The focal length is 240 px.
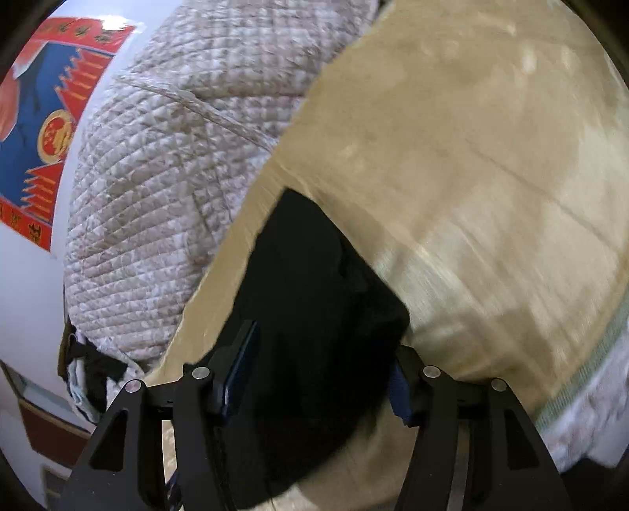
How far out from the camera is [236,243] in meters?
0.364

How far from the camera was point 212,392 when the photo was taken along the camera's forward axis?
69 millimetres

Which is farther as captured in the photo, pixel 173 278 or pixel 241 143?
pixel 173 278

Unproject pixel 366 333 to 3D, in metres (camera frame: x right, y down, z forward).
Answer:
(0.024, 0.032, 0.105)

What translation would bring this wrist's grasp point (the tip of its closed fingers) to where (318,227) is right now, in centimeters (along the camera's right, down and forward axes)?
(0.2, -6.0, 2.4)

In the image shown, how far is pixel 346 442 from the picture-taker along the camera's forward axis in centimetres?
9.8

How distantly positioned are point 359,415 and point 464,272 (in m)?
0.082

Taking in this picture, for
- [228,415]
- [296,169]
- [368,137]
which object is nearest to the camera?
[228,415]

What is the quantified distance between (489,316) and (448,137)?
0.096 meters

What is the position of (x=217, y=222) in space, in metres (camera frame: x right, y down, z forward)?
(-0.208, -0.089, 0.496)

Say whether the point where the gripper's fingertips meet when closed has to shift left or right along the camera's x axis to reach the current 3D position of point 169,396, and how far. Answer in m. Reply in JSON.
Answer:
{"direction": "left", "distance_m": 0.052}

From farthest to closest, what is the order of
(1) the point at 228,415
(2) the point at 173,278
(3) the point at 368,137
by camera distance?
(2) the point at 173,278 → (3) the point at 368,137 → (1) the point at 228,415

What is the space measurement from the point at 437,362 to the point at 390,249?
0.057m

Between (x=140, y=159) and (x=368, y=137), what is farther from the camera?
(x=140, y=159)

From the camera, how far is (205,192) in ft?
1.497

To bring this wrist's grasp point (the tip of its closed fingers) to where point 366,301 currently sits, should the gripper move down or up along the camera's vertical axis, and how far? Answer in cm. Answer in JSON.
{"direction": "up", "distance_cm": 1.9}

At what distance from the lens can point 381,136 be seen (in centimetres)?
15.6

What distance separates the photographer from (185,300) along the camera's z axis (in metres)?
0.540

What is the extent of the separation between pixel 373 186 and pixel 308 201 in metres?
0.049

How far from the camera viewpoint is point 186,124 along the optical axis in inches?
14.30

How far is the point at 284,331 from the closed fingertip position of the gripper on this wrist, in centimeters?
2.8

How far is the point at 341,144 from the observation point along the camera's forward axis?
0.202 m

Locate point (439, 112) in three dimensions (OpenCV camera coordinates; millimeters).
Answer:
(80, -95, 115)

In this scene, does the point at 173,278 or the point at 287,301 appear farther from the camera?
the point at 173,278

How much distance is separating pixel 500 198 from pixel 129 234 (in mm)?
643

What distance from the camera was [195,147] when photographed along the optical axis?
40.0cm

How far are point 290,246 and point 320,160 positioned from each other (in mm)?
105
